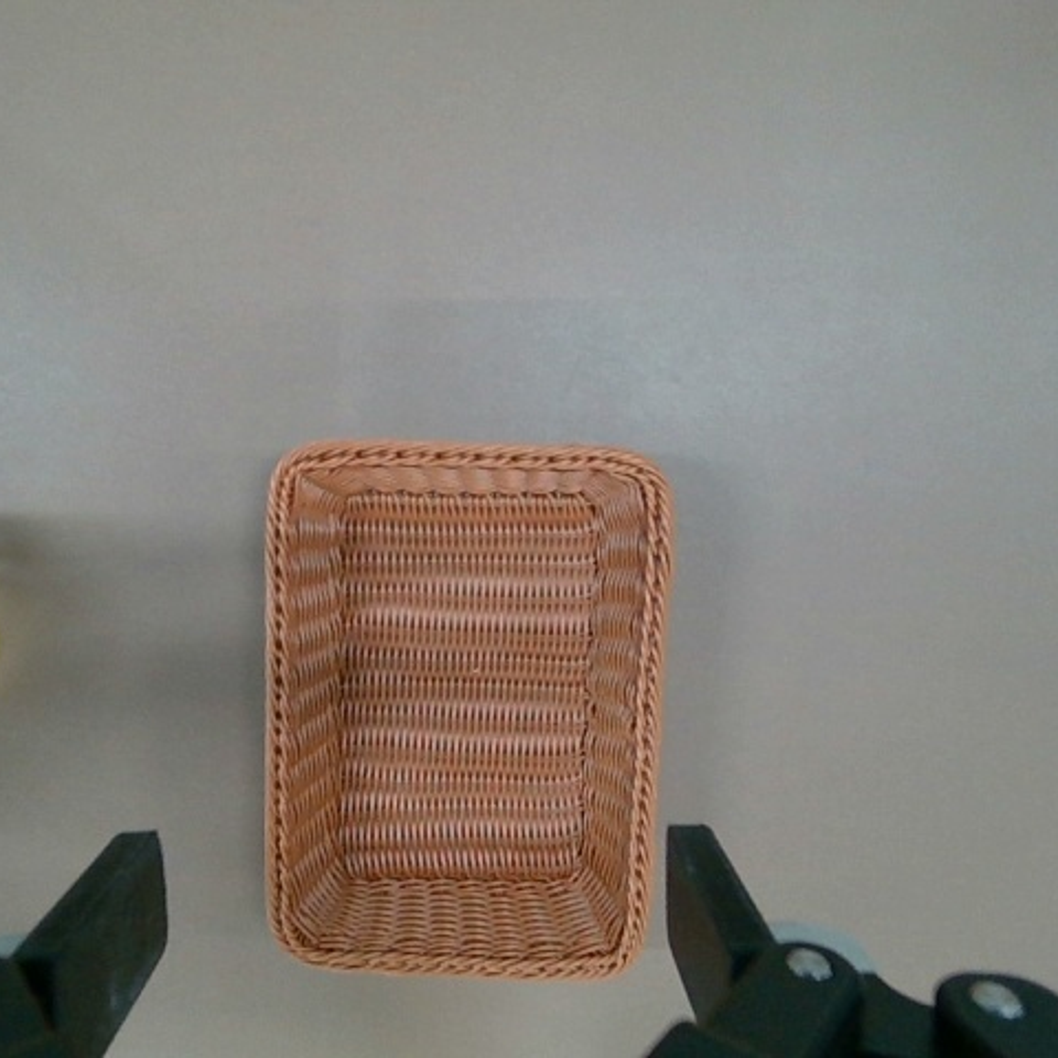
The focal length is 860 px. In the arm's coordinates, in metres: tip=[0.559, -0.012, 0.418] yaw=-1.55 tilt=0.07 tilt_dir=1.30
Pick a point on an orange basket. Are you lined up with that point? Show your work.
Orange basket: pixel (470, 594)
Spot straight below the gripper: (493, 563)
Error right in the image ≈ -0.015 m
Error up in the image ≈ -0.021 m
Image right, in the arm's axes = (cos(yaw), sin(yaw)) = (cos(-1.55), sin(-1.55)) = (0.021, -1.000)
Image up, in the arm's axes = (-sin(yaw), cos(yaw)) = (1.000, 0.021)
Move = error right × image right + error up × image up = -0.015 × (0.021, -1.000) + (-0.021) × (1.000, 0.021) = (-0.021, 0.015) m
Goal = tip + move = (0.559, -0.012) + (-0.021, 0.015) = (0.538, 0.003) m
Distance to move = √((-0.021)² + 0.015²) = 0.026 m
Lined up (within 0.02 m)? 0.026 ≥ 0.02, so no
